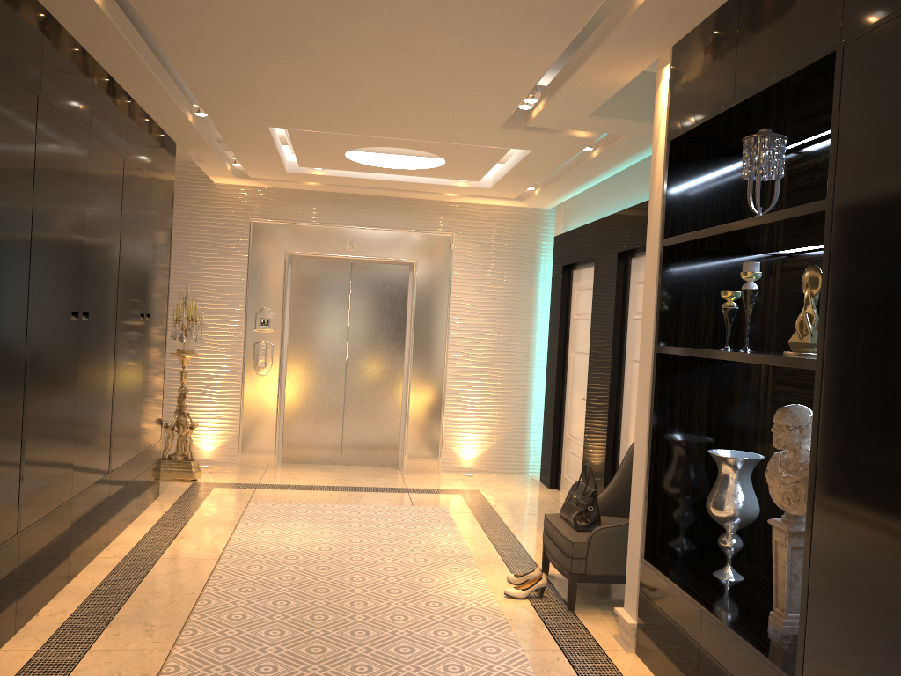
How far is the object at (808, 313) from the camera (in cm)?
270.8
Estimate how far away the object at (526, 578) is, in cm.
439.5
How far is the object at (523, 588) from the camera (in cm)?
420.2
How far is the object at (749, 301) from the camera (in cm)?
312.5
